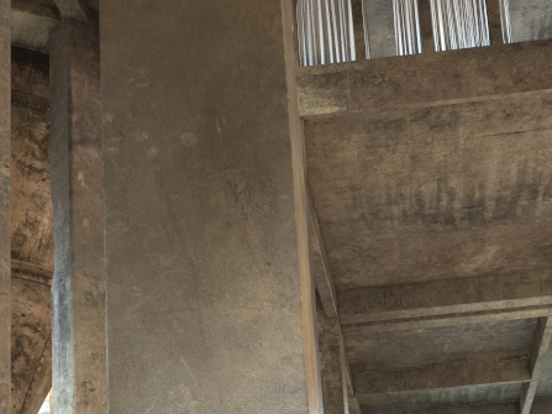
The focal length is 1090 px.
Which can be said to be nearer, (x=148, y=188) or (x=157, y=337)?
(x=157, y=337)

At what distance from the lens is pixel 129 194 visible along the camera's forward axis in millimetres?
6399

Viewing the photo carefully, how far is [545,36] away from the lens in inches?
853

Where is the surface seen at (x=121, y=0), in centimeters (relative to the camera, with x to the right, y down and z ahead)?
(-90, -118, 696)

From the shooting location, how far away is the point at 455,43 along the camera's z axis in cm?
1498

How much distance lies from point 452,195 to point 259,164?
39.0 ft

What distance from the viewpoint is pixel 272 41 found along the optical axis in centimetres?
670

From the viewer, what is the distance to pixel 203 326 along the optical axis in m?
5.98

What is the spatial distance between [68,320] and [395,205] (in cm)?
1128

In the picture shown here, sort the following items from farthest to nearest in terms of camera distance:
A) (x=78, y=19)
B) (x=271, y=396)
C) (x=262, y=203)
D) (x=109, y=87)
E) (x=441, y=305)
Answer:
(x=441, y=305)
(x=78, y=19)
(x=109, y=87)
(x=262, y=203)
(x=271, y=396)

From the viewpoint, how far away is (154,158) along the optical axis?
6.47 metres

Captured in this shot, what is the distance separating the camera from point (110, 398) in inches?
231

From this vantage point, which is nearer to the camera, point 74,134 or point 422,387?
point 74,134

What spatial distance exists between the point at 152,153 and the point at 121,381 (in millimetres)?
1356

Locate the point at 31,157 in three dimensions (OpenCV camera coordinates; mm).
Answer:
(-1860, -348, 8735)

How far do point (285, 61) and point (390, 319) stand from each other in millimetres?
15328

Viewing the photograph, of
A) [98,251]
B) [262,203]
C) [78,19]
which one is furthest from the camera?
[78,19]

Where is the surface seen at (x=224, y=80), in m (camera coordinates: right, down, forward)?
(-0.29, -0.70, 6.63)

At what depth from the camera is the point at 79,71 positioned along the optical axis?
26.9ft

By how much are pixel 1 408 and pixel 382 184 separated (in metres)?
12.5

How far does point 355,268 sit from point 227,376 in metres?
14.6

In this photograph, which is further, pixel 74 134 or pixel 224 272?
pixel 74 134

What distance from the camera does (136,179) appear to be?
6434 mm
